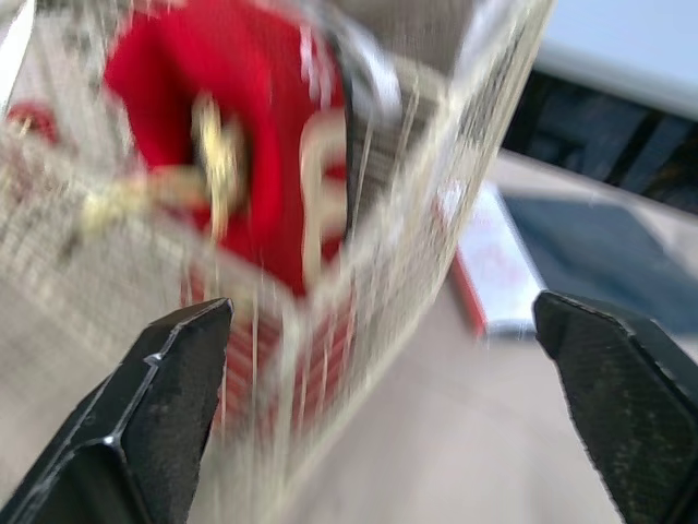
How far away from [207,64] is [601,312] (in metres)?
0.099

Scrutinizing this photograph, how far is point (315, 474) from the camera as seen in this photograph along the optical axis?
0.215m

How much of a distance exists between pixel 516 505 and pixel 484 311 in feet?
0.402

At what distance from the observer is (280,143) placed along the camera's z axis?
0.105 m

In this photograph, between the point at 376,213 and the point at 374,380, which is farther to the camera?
the point at 374,380

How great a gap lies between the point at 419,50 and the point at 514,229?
10.54 inches

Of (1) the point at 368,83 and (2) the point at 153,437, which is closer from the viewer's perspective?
(2) the point at 153,437

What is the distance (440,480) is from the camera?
0.223 metres

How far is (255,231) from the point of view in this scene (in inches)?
4.35

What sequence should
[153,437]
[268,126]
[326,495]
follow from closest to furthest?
[153,437] → [268,126] → [326,495]

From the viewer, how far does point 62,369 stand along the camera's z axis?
233mm

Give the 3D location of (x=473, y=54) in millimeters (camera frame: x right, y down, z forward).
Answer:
(40, -66, 131)

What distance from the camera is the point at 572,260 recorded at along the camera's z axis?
0.355 meters

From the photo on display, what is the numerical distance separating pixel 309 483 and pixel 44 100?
0.867 ft

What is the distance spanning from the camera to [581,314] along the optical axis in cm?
8.3

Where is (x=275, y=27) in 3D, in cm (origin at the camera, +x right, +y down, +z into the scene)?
(-1.8, -6.1, 10.8)

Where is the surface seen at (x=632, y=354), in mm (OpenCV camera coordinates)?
(46, 14, 68)

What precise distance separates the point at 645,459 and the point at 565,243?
0.340 metres

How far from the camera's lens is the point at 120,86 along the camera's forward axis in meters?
0.104

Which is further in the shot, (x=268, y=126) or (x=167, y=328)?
(x=268, y=126)

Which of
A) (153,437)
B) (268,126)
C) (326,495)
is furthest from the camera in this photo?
(326,495)

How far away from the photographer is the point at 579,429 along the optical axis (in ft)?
0.277

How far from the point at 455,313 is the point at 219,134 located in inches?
9.75
